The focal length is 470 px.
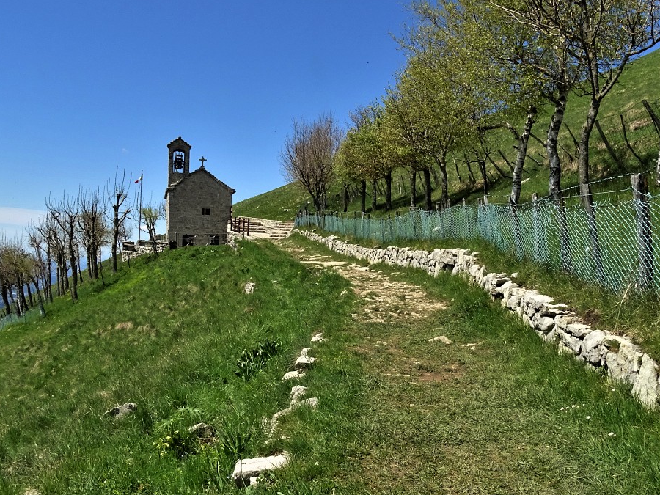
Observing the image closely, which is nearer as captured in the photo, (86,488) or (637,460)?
(637,460)

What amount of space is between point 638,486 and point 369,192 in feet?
186

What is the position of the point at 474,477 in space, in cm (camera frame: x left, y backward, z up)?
(-132, -415, -211)

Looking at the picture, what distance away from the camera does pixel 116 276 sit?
40633 millimetres

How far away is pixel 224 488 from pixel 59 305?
40002 millimetres

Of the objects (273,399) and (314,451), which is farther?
(273,399)

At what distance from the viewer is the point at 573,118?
3523 centimetres

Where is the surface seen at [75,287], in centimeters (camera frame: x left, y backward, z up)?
(2124, -3961, -350)

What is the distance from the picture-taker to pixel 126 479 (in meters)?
5.88

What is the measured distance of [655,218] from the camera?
6.85 meters

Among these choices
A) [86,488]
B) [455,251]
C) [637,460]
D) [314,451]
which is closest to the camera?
[637,460]

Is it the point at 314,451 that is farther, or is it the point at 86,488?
the point at 86,488

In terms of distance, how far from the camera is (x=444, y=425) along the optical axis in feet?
17.1

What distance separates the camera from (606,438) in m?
4.49

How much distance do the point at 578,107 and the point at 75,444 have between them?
4164 centimetres

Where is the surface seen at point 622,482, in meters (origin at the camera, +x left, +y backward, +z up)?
(-2.46, -3.80, -1.98)

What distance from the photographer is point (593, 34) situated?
10.6 m

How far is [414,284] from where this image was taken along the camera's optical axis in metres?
15.0

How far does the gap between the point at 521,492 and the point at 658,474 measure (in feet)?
3.56

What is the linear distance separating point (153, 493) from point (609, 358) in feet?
19.0

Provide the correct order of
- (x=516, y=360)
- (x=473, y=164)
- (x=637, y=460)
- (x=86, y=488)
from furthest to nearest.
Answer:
(x=473, y=164) > (x=516, y=360) > (x=86, y=488) > (x=637, y=460)

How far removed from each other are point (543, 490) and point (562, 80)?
11509 mm

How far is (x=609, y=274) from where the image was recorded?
299 inches
